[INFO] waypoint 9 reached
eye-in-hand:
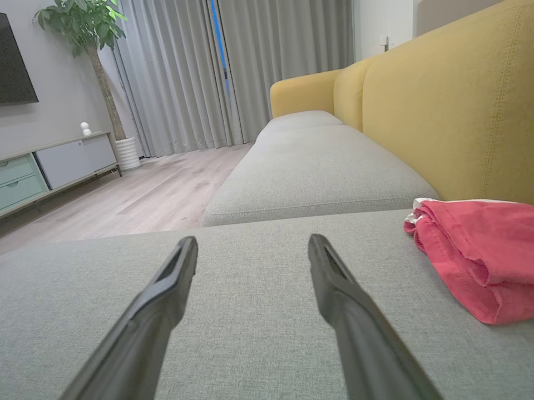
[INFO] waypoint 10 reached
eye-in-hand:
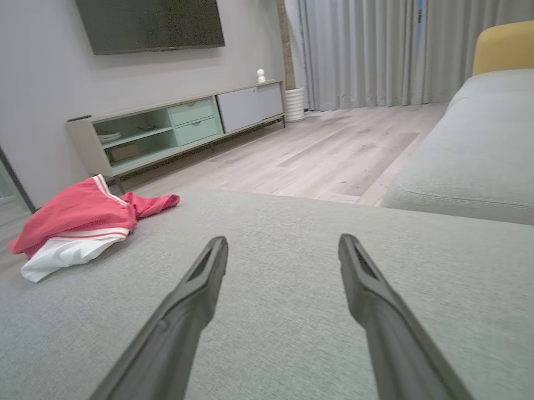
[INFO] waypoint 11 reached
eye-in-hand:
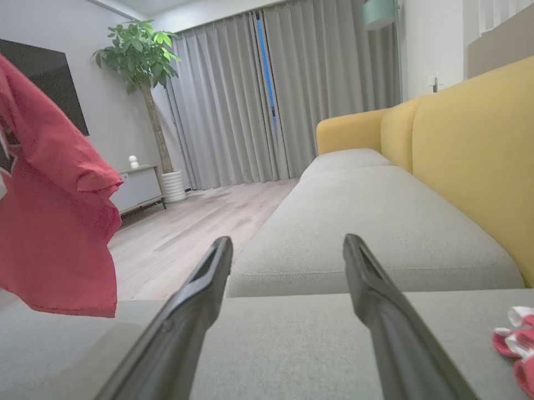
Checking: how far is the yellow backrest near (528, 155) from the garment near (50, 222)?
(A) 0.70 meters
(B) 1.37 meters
(A)
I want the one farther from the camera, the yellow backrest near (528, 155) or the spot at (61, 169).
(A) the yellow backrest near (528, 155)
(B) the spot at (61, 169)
(A)
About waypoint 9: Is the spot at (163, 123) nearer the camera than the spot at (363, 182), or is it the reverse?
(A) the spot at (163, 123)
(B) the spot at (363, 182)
(B)
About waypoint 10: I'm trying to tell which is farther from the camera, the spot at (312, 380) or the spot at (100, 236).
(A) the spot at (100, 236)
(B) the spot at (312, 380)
(A)
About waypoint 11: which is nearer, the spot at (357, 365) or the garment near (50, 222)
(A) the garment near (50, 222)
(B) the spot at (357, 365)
(B)
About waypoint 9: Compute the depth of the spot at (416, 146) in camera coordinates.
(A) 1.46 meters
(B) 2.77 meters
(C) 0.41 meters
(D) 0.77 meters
(D)
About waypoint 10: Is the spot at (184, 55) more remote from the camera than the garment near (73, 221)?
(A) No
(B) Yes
(B)
